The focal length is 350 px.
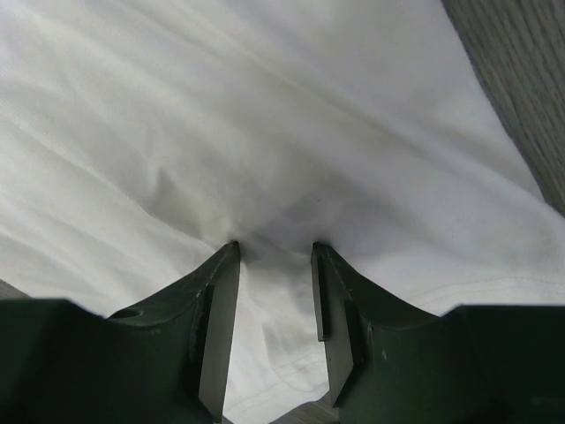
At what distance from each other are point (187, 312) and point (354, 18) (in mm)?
93

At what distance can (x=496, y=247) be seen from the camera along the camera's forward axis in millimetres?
148

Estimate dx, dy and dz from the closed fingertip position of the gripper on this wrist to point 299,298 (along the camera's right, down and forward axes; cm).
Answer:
(1.0, 2.3, 1.5)

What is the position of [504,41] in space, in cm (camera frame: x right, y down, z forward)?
(6.7, -5.2, 10.4)

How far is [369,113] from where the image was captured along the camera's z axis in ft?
0.382

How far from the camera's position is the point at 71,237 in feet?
0.488

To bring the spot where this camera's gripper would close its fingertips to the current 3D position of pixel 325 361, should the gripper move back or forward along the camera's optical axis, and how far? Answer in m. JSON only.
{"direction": "forward", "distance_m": 0.037}

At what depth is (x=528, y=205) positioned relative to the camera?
0.447 feet

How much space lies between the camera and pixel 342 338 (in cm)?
8.6

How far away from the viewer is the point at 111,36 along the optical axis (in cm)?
10.5

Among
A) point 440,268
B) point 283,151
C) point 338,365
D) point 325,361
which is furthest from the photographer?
point 325,361

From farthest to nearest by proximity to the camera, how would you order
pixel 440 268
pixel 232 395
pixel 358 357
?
pixel 232 395, pixel 440 268, pixel 358 357

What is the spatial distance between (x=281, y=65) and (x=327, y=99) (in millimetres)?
19

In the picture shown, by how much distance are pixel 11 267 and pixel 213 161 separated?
0.375ft

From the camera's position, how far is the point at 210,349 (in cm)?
9.0

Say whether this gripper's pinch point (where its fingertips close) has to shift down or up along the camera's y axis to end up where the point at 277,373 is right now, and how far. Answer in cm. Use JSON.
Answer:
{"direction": "down", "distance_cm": 7.7}

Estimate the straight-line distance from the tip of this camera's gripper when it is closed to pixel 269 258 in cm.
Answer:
0.4

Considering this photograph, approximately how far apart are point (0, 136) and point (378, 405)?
148 millimetres

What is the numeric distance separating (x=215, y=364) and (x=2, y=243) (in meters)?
0.122

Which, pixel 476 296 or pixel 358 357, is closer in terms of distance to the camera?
pixel 358 357

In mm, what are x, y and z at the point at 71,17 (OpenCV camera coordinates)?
(-63, -58, 102)

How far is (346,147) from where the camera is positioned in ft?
0.404

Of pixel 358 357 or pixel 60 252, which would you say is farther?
pixel 60 252

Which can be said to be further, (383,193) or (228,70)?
(383,193)

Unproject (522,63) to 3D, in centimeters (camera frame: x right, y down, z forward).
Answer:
(7.5, -4.7, 10.7)

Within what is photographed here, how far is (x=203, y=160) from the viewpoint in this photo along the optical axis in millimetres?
127

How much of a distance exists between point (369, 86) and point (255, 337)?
138 mm
